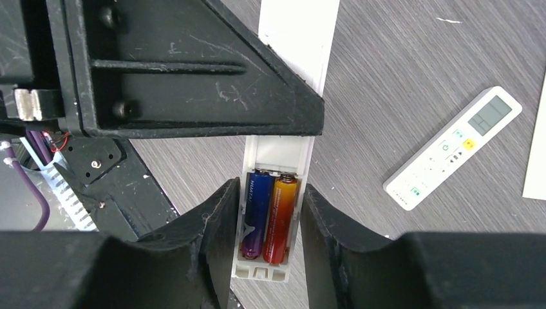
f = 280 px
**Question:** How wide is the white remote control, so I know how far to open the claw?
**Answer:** ~3.9 centimetres

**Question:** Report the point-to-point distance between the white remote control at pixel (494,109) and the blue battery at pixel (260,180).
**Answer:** ~27.3 centimetres

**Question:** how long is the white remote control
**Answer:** ~14.8 centimetres

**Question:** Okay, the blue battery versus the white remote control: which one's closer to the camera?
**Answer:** the blue battery

